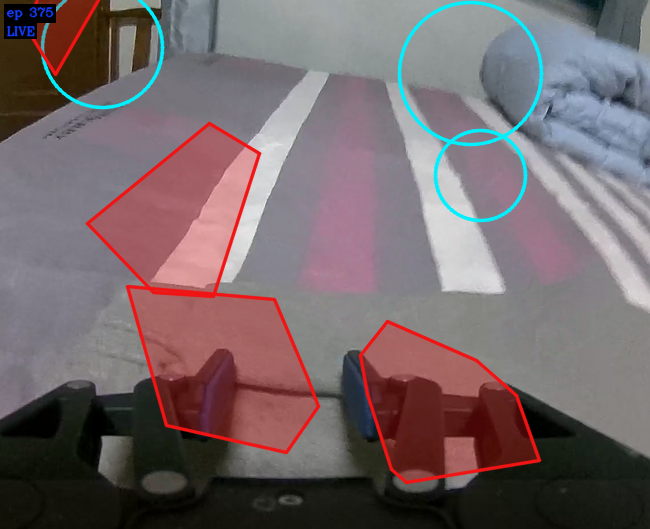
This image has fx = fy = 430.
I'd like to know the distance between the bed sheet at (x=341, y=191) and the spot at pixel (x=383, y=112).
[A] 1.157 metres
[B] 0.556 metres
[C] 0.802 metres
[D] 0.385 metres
D
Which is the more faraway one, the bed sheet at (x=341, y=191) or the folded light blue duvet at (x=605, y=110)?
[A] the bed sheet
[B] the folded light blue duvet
B
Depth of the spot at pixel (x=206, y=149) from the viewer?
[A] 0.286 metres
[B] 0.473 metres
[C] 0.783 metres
B
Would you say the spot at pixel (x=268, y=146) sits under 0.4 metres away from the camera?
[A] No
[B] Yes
A
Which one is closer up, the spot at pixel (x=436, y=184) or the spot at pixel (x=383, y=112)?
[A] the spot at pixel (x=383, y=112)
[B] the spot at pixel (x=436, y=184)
B
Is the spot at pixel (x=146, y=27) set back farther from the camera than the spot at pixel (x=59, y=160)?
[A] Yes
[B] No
A
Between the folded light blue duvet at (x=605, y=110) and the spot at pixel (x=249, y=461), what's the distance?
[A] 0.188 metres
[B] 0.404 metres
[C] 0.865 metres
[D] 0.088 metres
C
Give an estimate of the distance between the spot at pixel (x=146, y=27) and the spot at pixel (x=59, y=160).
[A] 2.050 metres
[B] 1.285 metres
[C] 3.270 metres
B
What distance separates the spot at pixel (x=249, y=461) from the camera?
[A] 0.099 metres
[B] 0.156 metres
B
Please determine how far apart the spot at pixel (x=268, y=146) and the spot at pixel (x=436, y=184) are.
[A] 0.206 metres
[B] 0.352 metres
A
